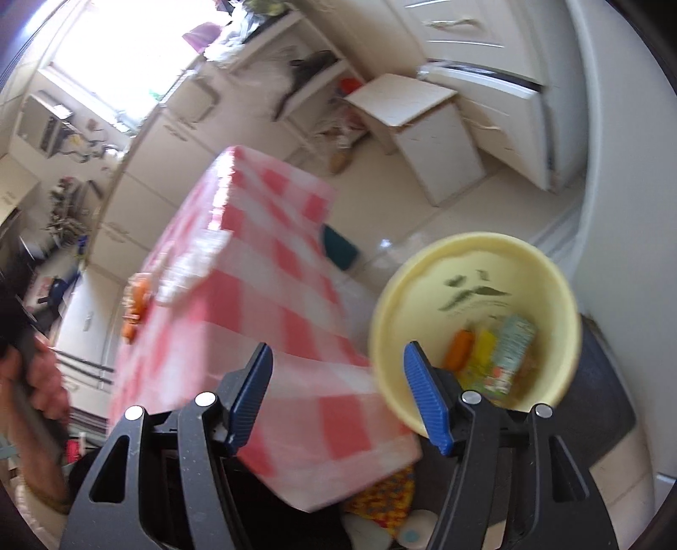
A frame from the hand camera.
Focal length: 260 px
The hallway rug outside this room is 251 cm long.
Q: How distant is the low white stool at <427, 127> from the point at <191, 266>, in millimetres?
A: 514 mm.
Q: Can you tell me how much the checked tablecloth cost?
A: No, I can't tell its price.
Q: Need the closer of the low white stool at <427, 127> and the point at <482, 351> to the camera.
A: The point at <482, 351>.
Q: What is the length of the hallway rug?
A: 251 cm
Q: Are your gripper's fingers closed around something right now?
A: No, the fingers are apart with nothing held between them.
Q: What distance separates the point at <482, 351> from the small greenish carton at <512, 342>, in millimetres?
A: 63 mm.
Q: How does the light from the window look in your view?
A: It's so bright that the window area is washed out to white.
Q: The pale yellow round bin at <550, 270> vs the small greenish carton at <512, 342>, which is nearer the lens?
A: The pale yellow round bin.
